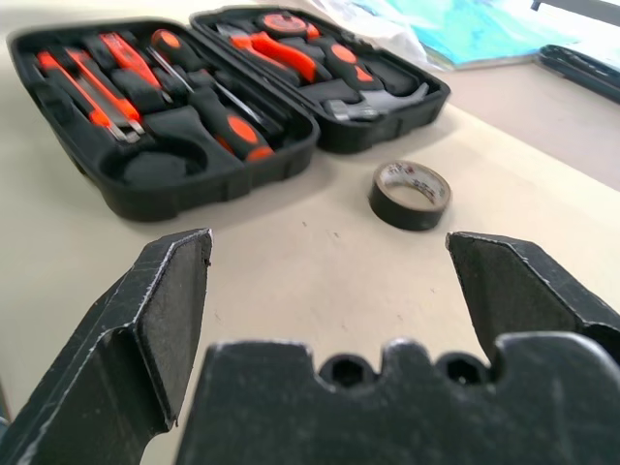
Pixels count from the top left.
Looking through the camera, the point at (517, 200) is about 27 cm away.
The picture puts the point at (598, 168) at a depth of 32 cm.
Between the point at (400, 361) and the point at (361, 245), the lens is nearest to the point at (400, 361).
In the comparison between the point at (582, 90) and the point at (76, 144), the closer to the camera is the point at (76, 144).
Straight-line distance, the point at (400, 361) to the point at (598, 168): 36 cm.
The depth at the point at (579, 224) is 26 cm.
